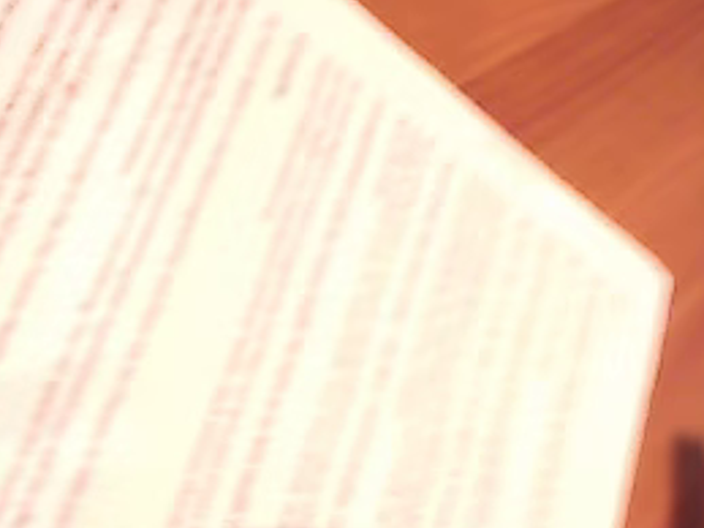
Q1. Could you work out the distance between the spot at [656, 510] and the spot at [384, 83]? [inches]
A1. 5.6 in or so.

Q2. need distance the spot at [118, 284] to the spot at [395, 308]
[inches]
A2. About 2.8 in.

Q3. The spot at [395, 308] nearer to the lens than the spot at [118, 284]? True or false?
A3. false

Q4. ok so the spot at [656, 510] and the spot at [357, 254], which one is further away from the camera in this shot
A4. The spot at [656, 510] is deeper.

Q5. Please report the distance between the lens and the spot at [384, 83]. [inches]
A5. It's about 12.2 in away.

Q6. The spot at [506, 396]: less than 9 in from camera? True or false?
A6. false

